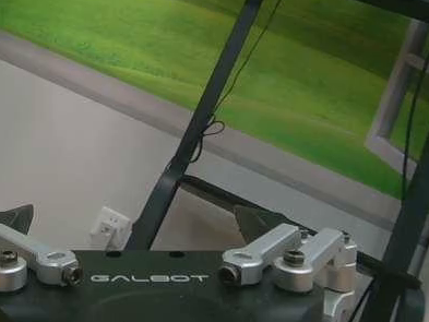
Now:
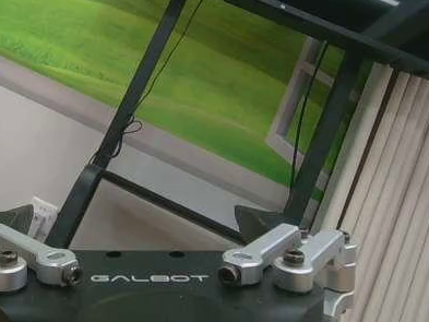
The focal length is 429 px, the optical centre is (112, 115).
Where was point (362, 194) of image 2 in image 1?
out of view
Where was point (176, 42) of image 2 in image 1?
[257, 37]
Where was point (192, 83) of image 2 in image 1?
[276, 81]
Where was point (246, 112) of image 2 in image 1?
[340, 112]
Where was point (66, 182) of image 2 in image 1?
[138, 191]
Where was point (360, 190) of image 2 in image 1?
out of view
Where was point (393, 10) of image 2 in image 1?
out of view
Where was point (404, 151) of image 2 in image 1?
out of view
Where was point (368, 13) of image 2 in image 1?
out of view
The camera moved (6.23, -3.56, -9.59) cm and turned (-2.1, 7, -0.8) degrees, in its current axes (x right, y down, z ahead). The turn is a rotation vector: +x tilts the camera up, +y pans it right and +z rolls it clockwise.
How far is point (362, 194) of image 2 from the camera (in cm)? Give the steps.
Same point in image 1: out of view, so can't triangulate
Depth ≈ 112.3 cm
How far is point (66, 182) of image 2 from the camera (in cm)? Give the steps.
Same point in image 1: (138, 191)
Lens distortion: small
Without the rotation = (138, 191) rotated by (2.1, -7, 0.8) degrees = (85, 175)
Shift in x = 85 - 66 = 19 px
Pixels from centre = 85 - 112 = -27 px
Depth = (focal length × move right - pixels from centre × move ahead) / shift = (429 × 6.23 - (-27) × (-9.59)) / 19 = (2672.67 - 258.93) / 19 = 2413.74 / 19 = 127.0 cm
